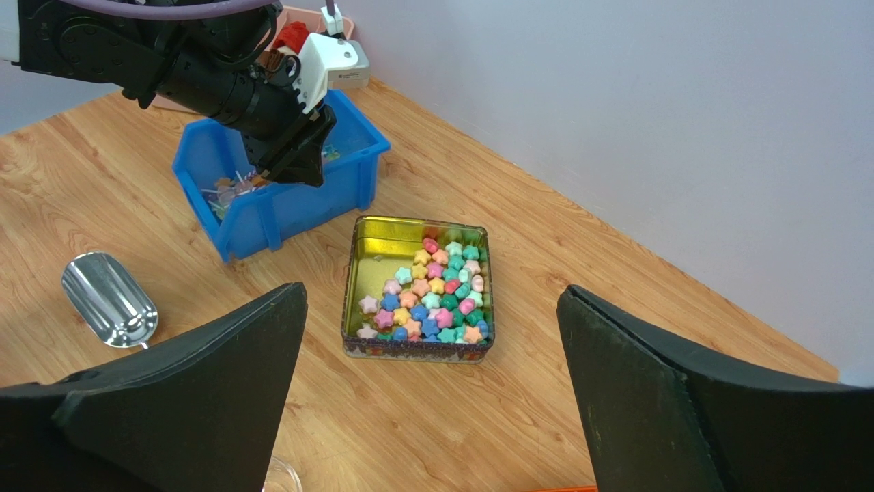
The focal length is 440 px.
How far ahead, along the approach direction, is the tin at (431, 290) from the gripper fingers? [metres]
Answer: About 0.228 m.
